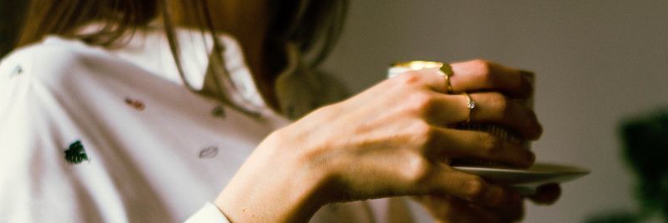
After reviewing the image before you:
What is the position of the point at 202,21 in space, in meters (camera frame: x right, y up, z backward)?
(-0.13, 0.09, -0.71)

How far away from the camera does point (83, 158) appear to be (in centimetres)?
56

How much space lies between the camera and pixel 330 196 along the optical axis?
482mm

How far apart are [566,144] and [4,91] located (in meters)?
1.40

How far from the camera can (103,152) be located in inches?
22.5

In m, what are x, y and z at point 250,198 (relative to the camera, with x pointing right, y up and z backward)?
(-0.05, -0.06, -0.47)

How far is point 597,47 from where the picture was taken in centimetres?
167

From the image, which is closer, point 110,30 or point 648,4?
point 110,30

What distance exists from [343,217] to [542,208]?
117 cm

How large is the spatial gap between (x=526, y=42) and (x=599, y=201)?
385mm

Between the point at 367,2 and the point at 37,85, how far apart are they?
1406 mm

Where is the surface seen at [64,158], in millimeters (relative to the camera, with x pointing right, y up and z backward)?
(-201, -35, -546)

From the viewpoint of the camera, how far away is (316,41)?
106 cm

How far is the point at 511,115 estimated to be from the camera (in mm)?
514

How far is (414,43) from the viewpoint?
1.85m

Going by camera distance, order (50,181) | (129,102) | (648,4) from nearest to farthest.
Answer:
1. (50,181)
2. (129,102)
3. (648,4)

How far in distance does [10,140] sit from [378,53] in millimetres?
1413

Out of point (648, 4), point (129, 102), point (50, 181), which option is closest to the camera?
point (50, 181)

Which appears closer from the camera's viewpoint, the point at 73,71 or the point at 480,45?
the point at 73,71

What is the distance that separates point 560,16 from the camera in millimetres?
1708

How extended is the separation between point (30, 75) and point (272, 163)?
0.75 feet

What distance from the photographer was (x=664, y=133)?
155cm

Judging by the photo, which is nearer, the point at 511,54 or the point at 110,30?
the point at 110,30
